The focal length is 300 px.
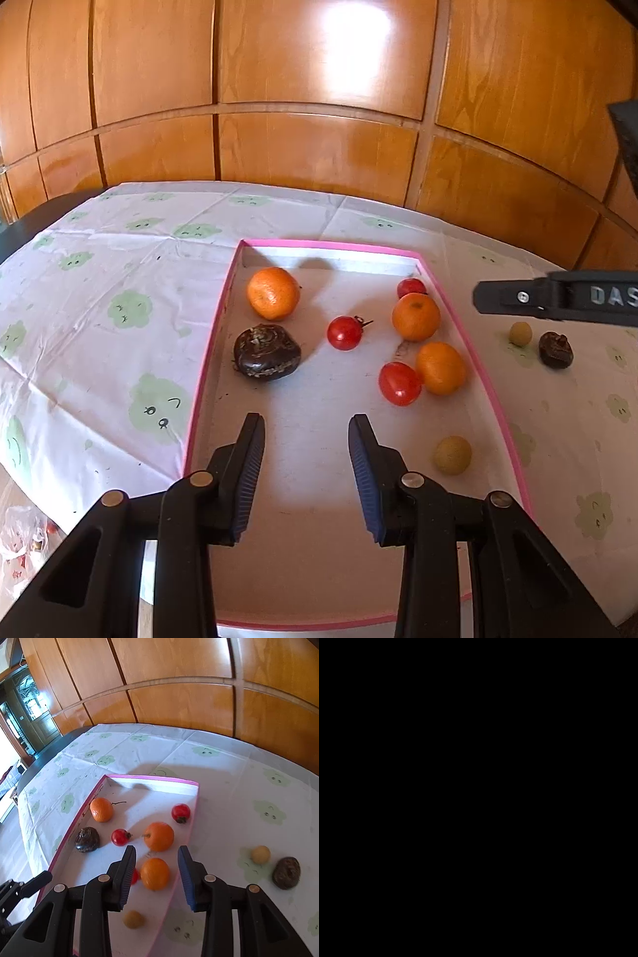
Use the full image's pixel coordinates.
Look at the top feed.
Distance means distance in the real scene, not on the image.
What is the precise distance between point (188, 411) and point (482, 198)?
21.35 inches

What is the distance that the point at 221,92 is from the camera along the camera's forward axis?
42.8 centimetres

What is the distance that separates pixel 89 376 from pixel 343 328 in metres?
0.204

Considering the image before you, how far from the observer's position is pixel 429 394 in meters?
0.206

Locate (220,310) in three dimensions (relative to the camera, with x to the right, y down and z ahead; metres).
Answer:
(-0.071, -0.007, 0.209)

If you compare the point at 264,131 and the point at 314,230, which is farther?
the point at 264,131

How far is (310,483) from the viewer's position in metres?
0.151

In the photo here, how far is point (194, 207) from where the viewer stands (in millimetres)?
424

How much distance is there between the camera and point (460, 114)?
36.8cm

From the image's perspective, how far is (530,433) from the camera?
0.623 ft

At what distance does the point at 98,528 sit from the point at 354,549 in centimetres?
12.9

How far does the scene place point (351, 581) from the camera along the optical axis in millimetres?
110

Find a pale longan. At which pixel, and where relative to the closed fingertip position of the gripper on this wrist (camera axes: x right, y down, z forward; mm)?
(453, 454), offset (87, 34, 25)

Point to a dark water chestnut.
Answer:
[266,353]

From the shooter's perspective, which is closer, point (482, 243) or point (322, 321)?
point (322, 321)

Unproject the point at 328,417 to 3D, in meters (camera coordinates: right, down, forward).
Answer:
(0.006, 0.062, 0.185)

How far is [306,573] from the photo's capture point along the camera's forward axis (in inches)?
4.40

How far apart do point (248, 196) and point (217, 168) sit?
16.0 centimetres

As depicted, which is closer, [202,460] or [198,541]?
[198,541]
